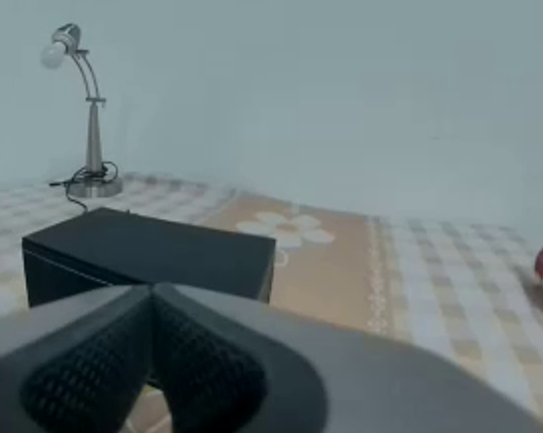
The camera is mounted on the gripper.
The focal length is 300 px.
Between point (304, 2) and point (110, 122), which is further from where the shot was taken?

point (110, 122)

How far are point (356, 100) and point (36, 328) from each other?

724 millimetres

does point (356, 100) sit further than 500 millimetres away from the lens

yes

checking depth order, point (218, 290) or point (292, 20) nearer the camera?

point (218, 290)

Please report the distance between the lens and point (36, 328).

60 millimetres

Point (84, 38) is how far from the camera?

748 millimetres

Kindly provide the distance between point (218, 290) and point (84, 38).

1012 millimetres

